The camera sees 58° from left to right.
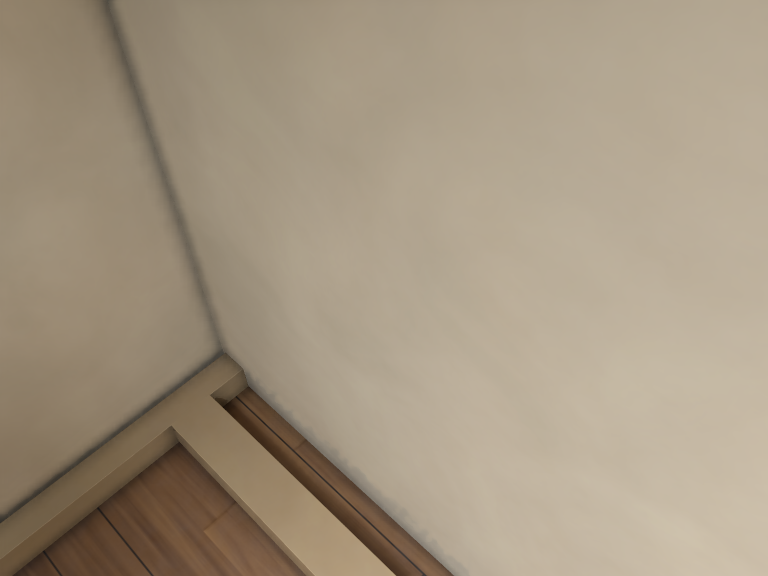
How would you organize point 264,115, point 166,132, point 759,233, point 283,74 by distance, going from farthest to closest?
1. point 166,132
2. point 264,115
3. point 283,74
4. point 759,233

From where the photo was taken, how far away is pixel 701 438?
2.104 ft

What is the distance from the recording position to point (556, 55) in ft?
1.68

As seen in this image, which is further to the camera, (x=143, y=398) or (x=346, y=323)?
(x=143, y=398)

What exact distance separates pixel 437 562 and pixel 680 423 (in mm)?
920

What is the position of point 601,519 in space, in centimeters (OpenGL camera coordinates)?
(27.2, -28.9, -85.9)

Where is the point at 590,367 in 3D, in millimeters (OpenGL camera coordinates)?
(210, -81, -698)

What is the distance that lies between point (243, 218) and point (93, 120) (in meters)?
0.28

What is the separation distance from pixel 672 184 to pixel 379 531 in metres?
1.17

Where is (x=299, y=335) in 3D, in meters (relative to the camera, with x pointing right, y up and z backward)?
(-0.153, -0.086, -1.249)

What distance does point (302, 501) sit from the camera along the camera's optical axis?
1.44 meters

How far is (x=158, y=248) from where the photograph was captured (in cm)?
135.2

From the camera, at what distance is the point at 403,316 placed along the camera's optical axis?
0.92m

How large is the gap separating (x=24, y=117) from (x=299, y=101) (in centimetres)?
48.3

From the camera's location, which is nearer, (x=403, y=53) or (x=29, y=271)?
(x=403, y=53)

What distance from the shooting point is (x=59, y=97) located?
40.78 inches

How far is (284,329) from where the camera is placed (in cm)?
128.8

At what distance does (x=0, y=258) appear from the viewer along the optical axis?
1107 mm

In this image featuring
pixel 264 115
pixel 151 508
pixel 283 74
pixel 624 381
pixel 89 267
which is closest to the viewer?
pixel 624 381

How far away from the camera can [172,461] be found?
1.59m

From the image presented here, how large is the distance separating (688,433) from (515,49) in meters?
0.39

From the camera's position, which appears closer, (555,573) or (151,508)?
(555,573)

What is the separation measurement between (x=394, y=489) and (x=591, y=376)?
760 mm
